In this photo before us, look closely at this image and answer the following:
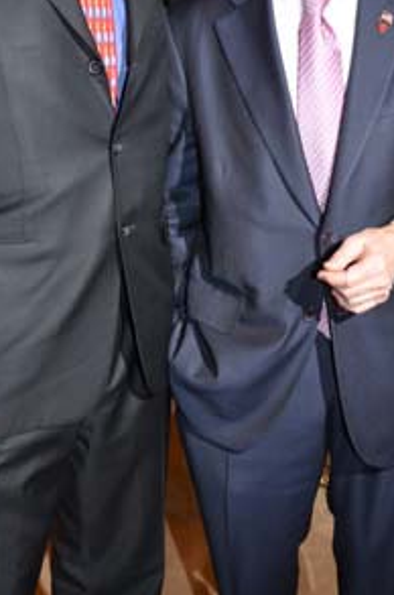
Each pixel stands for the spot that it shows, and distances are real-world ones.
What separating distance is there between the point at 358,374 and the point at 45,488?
0.56 m

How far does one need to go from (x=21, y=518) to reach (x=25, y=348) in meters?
0.31

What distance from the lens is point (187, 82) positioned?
1.68m

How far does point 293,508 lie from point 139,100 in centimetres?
80

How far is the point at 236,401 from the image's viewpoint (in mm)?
1753

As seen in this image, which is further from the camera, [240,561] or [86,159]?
[240,561]

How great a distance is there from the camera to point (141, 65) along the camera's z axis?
61.3 inches

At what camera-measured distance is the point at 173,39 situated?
1.68m

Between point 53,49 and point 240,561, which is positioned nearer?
point 53,49

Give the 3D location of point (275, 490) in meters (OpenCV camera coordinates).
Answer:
(0.14, 0.34, 1.84)

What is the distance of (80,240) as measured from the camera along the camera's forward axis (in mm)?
1551

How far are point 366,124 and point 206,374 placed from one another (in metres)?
0.51

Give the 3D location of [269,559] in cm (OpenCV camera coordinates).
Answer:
(13, 48, 189)

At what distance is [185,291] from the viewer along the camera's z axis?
5.81ft

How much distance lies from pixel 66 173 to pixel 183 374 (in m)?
0.46

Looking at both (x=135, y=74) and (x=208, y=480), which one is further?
(x=208, y=480)

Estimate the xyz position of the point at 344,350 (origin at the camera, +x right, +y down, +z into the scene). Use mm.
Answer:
(245, 86, 1681)

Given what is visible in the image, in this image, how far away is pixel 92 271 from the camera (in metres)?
1.58

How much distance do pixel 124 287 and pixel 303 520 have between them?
1.92ft

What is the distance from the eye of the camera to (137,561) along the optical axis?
1.94 m

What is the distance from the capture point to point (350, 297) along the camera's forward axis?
4.85ft
